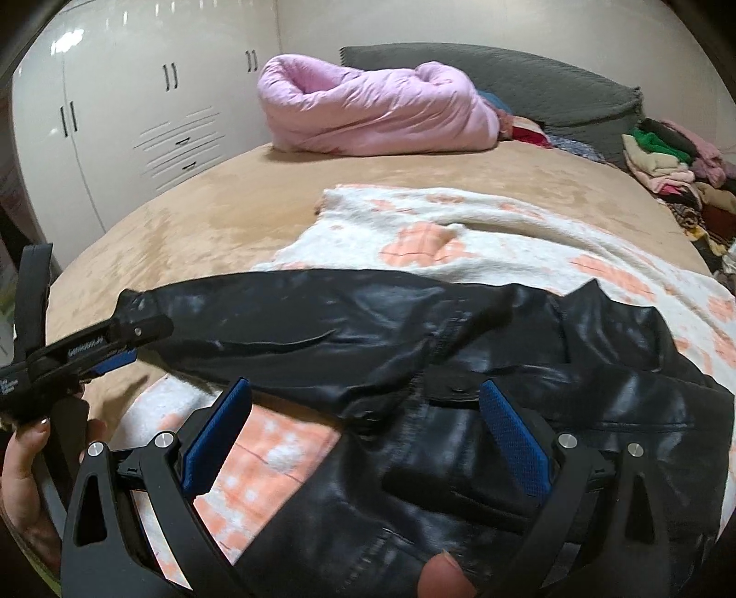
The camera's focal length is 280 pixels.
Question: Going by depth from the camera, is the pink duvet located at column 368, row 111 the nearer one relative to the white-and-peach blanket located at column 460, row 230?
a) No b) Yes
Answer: a)

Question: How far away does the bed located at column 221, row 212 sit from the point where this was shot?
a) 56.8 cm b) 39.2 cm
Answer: a)

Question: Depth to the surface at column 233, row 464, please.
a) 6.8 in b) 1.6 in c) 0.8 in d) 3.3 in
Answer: a)

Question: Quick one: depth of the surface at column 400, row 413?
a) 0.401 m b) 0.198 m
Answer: b)

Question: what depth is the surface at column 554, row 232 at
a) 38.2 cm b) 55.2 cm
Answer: a)

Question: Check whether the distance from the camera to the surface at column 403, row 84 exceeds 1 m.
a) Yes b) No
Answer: b)

